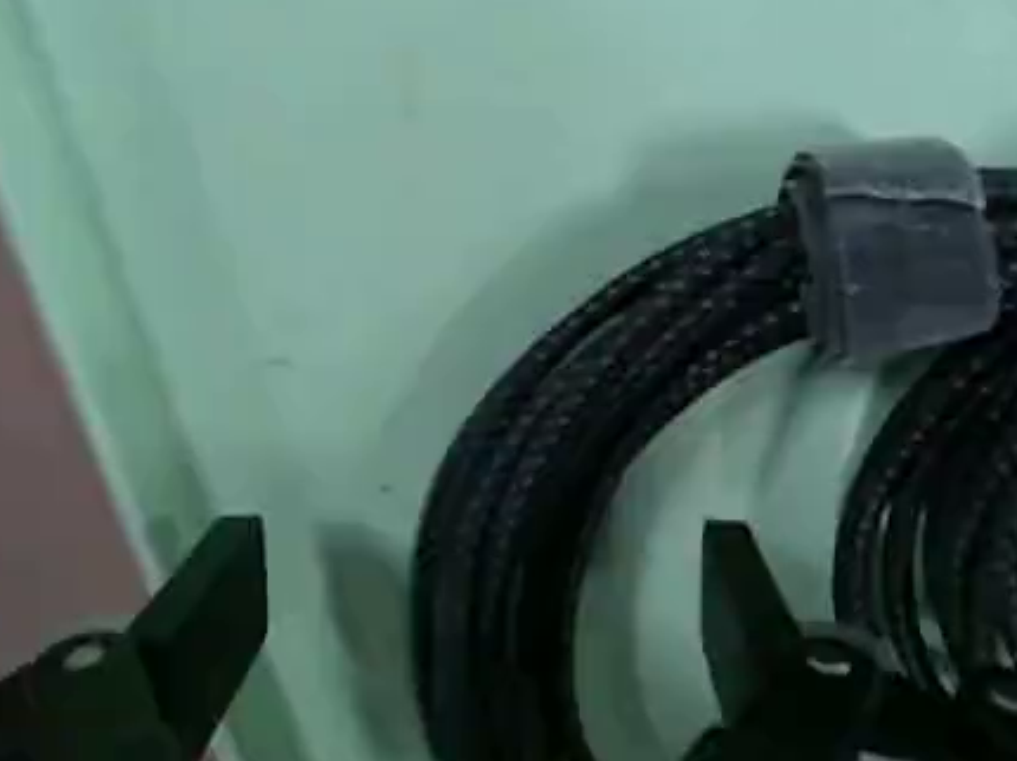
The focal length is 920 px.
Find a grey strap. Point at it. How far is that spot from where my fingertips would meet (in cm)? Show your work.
Where the fingertips would meet: at (487, 547), depth ≈ 15.6 cm
Grey strap: at (890, 249), depth ≈ 12.2 cm
Ahead = object depth − fingertip depth = 12.2 − 15.6 = -3.4 cm
Right of the fingertips ≈ 5.5 cm
Down from the fingertips ≈ -5.1 cm
Straight-line distance = √(ahead² + right² + down²) = √((-3.4)² + 5.5² + (-5.1)²) = 8.2 cm
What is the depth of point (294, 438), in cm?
16.3
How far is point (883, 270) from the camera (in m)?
0.122
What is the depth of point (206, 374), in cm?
15.9
